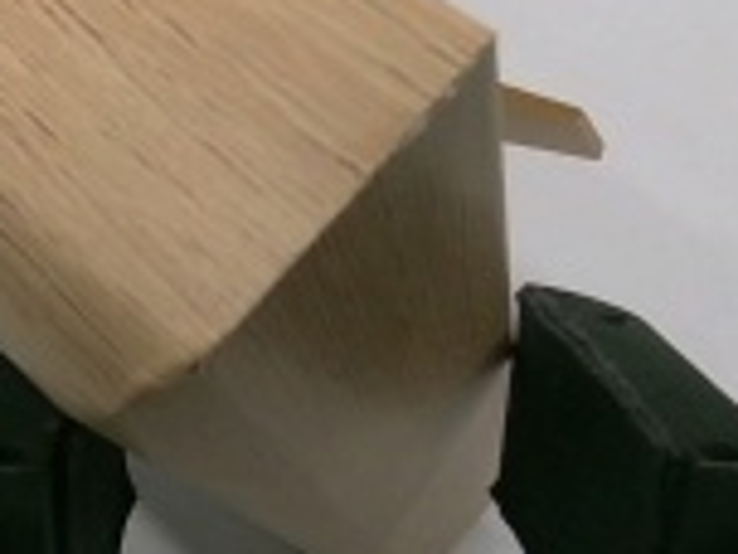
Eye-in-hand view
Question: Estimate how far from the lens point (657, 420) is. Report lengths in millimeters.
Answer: About 79 millimeters

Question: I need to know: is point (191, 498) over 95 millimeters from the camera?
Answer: Yes

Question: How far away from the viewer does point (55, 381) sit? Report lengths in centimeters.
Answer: About 7.3 centimeters

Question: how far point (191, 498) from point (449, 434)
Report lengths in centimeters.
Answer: About 6.1 centimeters

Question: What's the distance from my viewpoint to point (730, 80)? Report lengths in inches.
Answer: About 10.6 inches

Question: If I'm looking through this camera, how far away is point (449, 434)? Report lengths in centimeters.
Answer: About 12.1 centimeters

